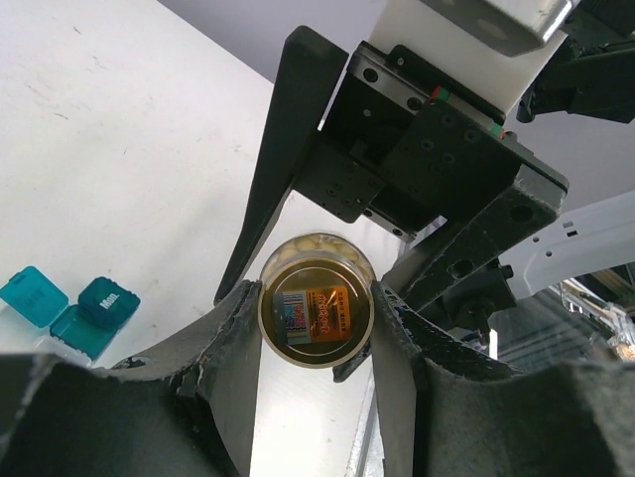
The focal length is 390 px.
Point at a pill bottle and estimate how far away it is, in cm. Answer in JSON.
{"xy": [316, 310], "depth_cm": 13.1}
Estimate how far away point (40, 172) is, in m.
0.353
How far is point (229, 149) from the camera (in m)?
0.488
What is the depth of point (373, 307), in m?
0.136
